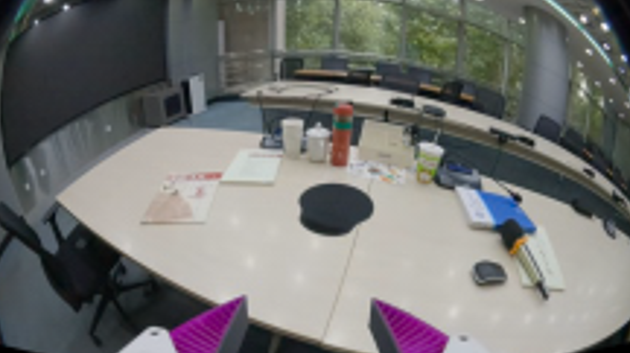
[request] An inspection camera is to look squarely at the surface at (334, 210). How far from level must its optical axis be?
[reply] about 87°
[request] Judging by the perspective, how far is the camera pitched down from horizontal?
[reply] about 29°
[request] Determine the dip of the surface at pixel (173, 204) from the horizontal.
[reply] about 1°
